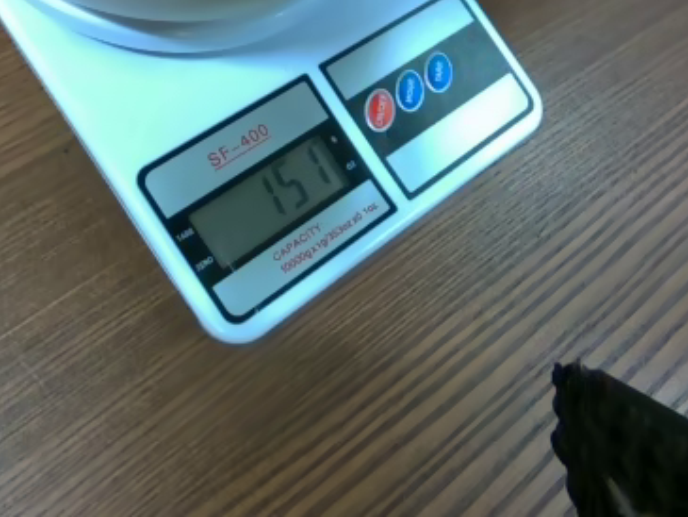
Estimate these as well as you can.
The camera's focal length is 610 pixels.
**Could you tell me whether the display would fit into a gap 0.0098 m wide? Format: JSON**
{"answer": false}

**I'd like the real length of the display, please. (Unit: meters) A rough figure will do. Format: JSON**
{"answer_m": 0.05}

